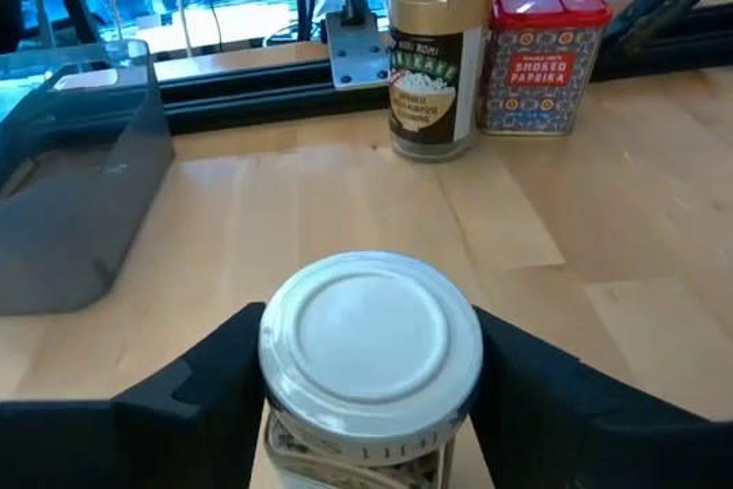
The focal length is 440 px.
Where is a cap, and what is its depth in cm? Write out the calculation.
Pixel: (280, 409)
Edges: (259, 358), (481, 358)
Apparent size = 481 - 259 = 222 px
Actual size ≈ 4.3 cm
Distance = focal length * actual size / apparent size = 440 * 4.3 / 222 = 8.5 cm
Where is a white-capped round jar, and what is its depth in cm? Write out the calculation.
Pixel: (369, 341)
Edges: (261, 369), (481, 369)
Apparent size = 481 - 261 = 220 px
Actual size ≈ 4.2 cm
Distance = focal length * actual size / apparent size = 440 * 4.2 / 220 = 8.4 cm
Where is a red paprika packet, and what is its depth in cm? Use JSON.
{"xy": [543, 61], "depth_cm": 28.0}
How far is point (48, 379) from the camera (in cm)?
21.6
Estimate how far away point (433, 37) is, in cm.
24.7
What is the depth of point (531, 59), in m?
0.28
